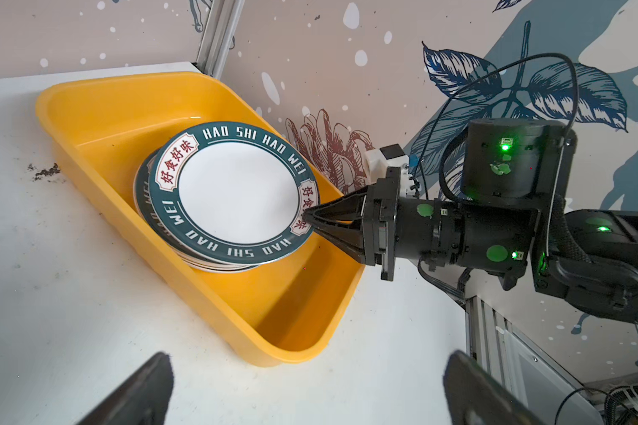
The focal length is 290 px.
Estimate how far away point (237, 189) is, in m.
0.32
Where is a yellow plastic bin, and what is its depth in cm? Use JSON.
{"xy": [273, 308], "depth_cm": 33.3}
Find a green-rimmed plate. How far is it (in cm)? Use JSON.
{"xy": [231, 182], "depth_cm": 32.3}
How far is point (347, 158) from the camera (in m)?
0.58
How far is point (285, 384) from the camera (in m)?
0.29
